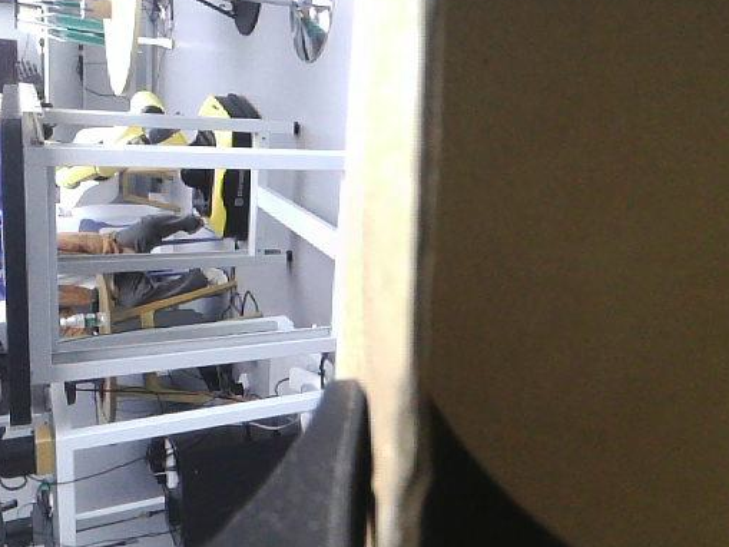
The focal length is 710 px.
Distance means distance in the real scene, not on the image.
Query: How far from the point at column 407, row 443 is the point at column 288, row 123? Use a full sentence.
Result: The real-world distance between the point at column 288, row 123 and the point at column 407, row 443 is approximately 2.70 m.
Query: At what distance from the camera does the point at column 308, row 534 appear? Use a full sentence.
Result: The camera depth at the point at column 308, row 534 is 0.07 m.
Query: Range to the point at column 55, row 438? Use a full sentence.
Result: The estimated depth of the point at column 55, row 438 from the camera is 1.90 m.
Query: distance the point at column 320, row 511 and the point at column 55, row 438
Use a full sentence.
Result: The actual distance between the point at column 320, row 511 and the point at column 55, row 438 is close to 2.03 m.
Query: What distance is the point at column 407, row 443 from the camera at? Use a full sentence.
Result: From the lens, the point at column 407, row 443 is about 0.09 m away.
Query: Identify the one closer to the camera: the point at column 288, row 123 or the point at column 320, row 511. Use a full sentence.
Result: Measured from the camera, the closer of the point at column 288, row 123 and the point at column 320, row 511 is the point at column 320, row 511.
